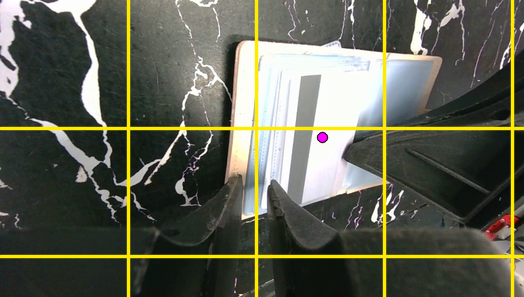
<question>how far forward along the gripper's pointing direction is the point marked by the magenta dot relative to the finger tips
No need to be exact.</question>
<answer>3 cm</answer>
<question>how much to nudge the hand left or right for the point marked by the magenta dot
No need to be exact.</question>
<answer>right: 4 cm</answer>
